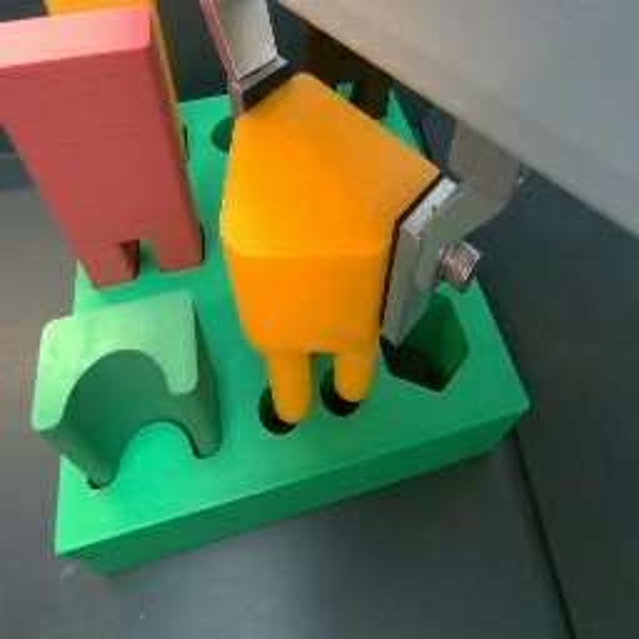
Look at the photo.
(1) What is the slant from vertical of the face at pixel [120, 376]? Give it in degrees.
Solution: 3
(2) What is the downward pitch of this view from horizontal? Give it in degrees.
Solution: 57
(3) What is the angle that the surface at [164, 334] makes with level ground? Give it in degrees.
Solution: 2
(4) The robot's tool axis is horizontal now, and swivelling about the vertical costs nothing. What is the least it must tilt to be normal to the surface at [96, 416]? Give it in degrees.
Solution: 0
